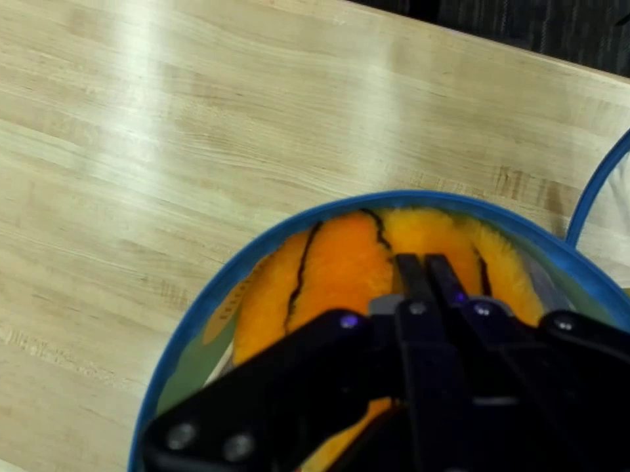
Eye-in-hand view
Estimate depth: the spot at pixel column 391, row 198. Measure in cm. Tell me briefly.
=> 18.3cm.
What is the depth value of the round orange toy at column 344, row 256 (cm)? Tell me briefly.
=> About 17.4cm from the camera.
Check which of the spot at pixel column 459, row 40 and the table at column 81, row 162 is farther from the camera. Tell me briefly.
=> The table at column 81, row 162, I'd say.
